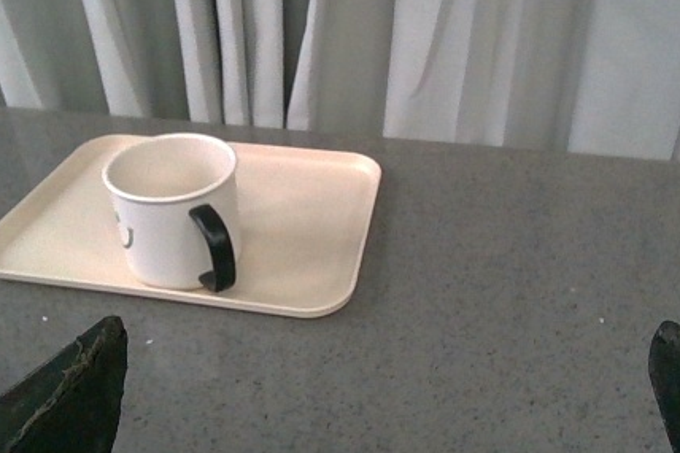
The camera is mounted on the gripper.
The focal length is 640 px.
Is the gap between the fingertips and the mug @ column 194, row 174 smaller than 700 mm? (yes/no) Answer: yes
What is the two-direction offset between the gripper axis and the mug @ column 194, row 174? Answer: left by 123 mm, then down by 167 mm
